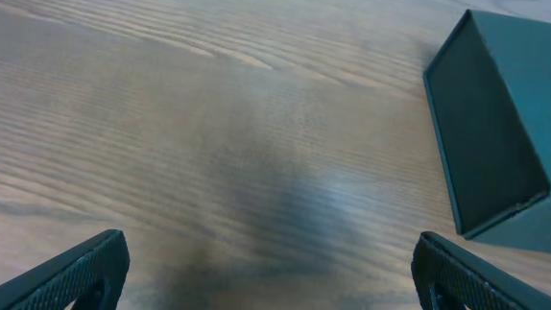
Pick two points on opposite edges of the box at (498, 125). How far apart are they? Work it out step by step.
Real size ≈ 19.0 cm
Endpoints: (498, 14), (498, 244)
Size in the image = 244 − 14 = 230 px
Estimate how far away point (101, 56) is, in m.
0.299
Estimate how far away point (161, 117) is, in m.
0.266
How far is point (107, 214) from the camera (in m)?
0.213
